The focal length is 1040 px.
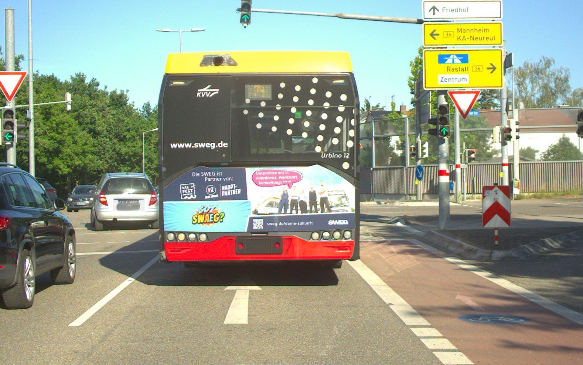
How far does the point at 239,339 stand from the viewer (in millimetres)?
9479

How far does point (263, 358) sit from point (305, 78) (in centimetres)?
493

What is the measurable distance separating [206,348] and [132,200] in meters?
19.2

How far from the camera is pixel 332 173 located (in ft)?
42.0

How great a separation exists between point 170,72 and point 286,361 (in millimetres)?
5371

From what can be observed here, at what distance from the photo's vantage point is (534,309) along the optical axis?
38.6 feet

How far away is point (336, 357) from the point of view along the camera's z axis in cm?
867

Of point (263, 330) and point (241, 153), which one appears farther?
point (241, 153)

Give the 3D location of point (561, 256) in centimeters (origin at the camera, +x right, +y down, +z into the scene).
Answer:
(491, 139, 1879)

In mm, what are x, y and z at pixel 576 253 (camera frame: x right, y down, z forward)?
(5285, 1361, 19189)

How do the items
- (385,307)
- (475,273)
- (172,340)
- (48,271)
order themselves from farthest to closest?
1. (475,273)
2. (48,271)
3. (385,307)
4. (172,340)

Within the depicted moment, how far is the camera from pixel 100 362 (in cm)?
844

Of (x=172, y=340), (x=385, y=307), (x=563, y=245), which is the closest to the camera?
(x=172, y=340)

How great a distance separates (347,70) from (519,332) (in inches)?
164

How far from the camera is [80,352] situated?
348 inches

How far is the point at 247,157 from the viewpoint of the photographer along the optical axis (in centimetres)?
1272

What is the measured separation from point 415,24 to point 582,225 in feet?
21.5

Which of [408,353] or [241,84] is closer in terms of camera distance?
[408,353]

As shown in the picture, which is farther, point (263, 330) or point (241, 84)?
point (241, 84)

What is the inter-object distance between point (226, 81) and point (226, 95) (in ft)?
0.58

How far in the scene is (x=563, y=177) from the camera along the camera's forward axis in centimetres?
6034

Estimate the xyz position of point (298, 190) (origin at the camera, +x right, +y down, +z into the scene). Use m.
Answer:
(0.11, 0.15, 12.77)

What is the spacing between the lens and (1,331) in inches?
403
